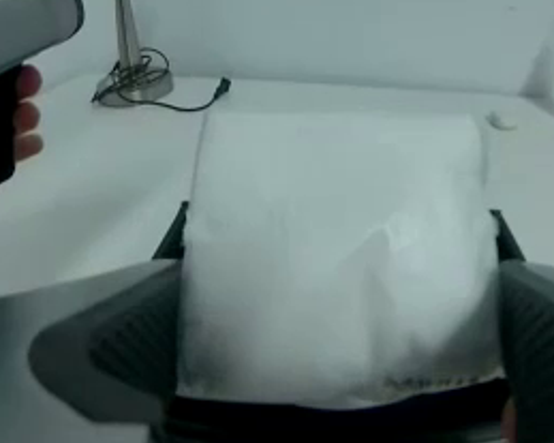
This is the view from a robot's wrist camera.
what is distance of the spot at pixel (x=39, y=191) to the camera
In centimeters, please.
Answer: 38.9 centimetres
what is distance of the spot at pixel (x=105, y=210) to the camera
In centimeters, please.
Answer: 36.3 centimetres
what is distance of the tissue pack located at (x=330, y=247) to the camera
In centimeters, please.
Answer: 7.5 centimetres
